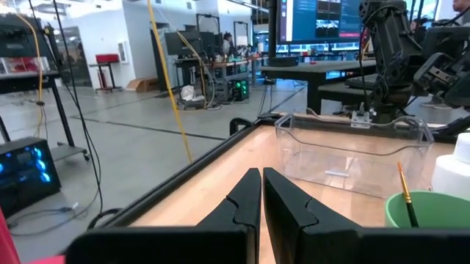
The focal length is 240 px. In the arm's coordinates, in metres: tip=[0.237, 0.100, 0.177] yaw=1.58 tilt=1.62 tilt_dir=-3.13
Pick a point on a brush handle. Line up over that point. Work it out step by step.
Brush handle: at (411, 212)
Going straight down, the gripper lands: below the picture
Offset right in the picture: about 0.129 m
Offset up in the picture: about 0.068 m
Picture right, in the arm's axes = (cos(yaw), sin(yaw)) = (cos(1.58), sin(1.58)) = (-0.009, 1.000)
Picture up, in the arm's axes = (-sin(yaw), cos(yaw)) = (-1.000, -0.009)
Move = offset right * picture right + offset up * picture up = 0.129 * (-0.009, 1.000) + 0.068 * (-1.000, -0.009) = (-0.069, 0.128) m
Goal = tip + move = (0.237, 0.100) + (-0.069, 0.128) = (0.168, 0.228) m
Length of the move = sqrt((-0.069)^2 + 0.128^2) = 0.145 m
Already lined up (within 0.02 m)? 0.145 >= 0.02, so no
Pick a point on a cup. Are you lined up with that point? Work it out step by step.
Cup: at (426, 209)
Going straight down, the gripper lands: below the picture
Offset right in the picture: about 0.150 m
Offset up in the picture: about 0.079 m
Picture right, in the arm's axes = (cos(yaw), sin(yaw)) = (cos(1.58), sin(1.58)) = (-0.009, 1.000)
Picture up, in the arm's axes = (-sin(yaw), cos(yaw)) = (-1.000, -0.009)
Move = offset right * picture right + offset up * picture up = 0.150 * (-0.009, 1.000) + 0.079 * (-1.000, -0.009) = (-0.080, 0.149) m
Goal = tip + move = (0.237, 0.100) + (-0.080, 0.149) = (0.157, 0.249) m
Length of the move = sqrt((-0.080)^2 + 0.149^2) = 0.169 m
Lined up (within 0.02 m)? 0.169 >= 0.02, so no
